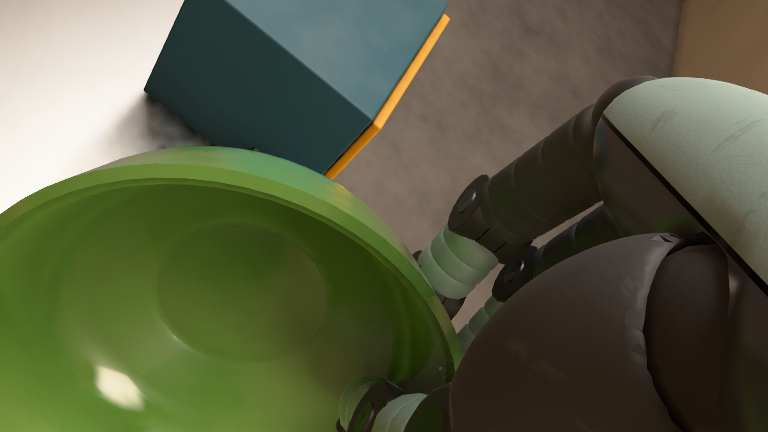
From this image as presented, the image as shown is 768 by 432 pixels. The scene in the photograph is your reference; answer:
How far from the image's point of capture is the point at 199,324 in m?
0.175

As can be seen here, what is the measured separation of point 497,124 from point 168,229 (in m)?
2.127

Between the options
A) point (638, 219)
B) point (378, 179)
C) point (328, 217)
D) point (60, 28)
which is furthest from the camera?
point (378, 179)

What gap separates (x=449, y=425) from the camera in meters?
0.102

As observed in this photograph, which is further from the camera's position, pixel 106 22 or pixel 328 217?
pixel 106 22

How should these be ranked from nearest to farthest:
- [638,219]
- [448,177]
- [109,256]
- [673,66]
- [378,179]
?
1. [638,219]
2. [109,256]
3. [378,179]
4. [448,177]
5. [673,66]

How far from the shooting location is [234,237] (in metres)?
0.161

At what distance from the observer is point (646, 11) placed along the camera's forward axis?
10.764 ft

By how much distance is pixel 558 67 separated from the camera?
2.597 m

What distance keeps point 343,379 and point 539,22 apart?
2.697 m

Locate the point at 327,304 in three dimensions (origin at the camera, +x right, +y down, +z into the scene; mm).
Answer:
(-14, 22, 171)

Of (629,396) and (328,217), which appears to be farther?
(328,217)

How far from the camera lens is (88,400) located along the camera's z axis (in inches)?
6.68

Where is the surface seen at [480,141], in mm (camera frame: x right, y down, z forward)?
(300, -232, 2134)

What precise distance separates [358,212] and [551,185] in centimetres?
4.0

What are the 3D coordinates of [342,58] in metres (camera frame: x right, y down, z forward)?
(-0.029, -0.112, 0.487)

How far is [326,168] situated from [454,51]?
1851 mm

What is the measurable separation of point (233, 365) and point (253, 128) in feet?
1.195

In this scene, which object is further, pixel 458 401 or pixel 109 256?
pixel 109 256

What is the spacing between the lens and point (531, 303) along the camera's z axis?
0.085 meters

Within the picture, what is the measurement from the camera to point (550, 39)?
2.663 meters

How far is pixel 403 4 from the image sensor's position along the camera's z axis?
0.556 metres
